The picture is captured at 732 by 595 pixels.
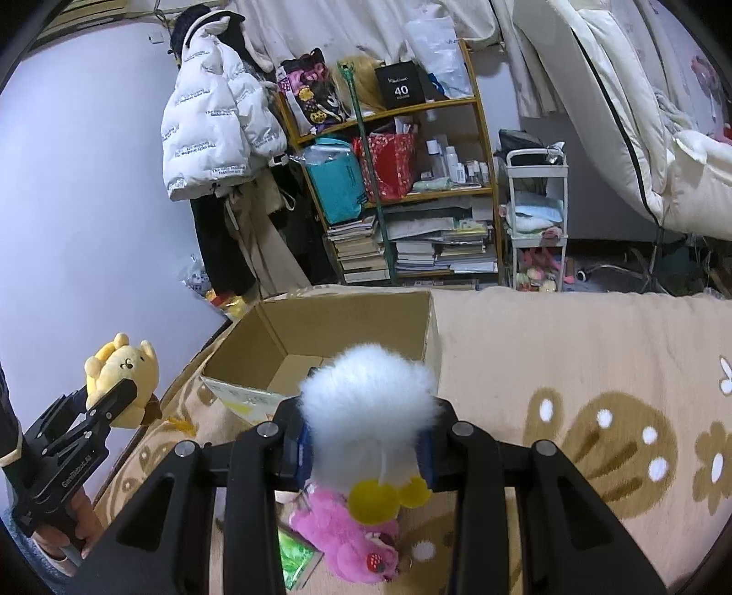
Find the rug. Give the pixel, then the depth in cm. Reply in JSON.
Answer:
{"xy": [572, 348], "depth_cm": 29.9}

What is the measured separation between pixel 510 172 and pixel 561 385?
0.643 m

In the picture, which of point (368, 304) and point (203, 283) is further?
point (203, 283)

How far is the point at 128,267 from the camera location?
0.872 metres

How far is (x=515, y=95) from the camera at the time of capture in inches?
31.01

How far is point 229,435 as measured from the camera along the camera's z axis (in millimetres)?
339

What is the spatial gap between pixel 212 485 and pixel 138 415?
7.47 inches

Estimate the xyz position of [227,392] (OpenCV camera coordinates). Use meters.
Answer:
(-0.148, 0.096, 0.269)

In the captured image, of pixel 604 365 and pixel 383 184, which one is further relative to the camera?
pixel 383 184

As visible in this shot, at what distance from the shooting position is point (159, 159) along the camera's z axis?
0.923m

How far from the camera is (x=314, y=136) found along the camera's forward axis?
901 millimetres

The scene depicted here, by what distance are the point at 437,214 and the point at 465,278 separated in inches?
11.40

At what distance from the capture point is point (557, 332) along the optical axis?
33.0cm

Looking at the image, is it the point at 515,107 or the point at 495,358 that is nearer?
the point at 495,358

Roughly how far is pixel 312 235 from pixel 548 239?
0.952m

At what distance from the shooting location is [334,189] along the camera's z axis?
962 mm

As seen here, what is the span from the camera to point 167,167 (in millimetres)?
639

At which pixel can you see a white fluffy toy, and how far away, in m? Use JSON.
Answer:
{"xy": [366, 403], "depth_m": 0.088}

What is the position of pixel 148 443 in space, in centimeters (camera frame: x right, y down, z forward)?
(-39.8, 25.7, 35.8)
